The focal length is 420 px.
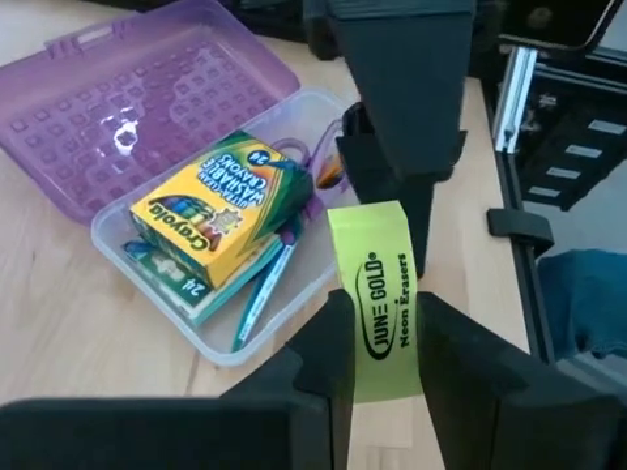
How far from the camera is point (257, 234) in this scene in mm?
279

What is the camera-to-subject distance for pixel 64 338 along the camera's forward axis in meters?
0.266

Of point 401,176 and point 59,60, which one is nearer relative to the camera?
point 401,176

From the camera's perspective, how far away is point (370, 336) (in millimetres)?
102

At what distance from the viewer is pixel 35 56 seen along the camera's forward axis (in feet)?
1.056

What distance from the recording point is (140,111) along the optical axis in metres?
0.359

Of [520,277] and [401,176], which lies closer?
[401,176]

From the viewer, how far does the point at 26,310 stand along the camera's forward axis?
10.74 inches

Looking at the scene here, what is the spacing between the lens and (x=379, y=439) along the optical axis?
25.1 centimetres

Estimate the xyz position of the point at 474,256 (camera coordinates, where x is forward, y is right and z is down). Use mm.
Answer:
(332, 131, 17)

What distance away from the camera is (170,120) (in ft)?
1.187

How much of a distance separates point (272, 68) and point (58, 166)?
193 mm

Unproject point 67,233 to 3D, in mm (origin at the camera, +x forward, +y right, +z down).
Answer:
(305, -169, -1)

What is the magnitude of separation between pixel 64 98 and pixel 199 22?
0.143 metres

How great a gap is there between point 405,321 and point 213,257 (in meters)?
0.174

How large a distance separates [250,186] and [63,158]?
0.463 feet

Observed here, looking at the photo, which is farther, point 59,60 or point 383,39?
point 59,60

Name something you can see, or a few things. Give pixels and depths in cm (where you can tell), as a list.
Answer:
- yellow eraser pack (376,300): 10.3 cm
- clear box (254,325)
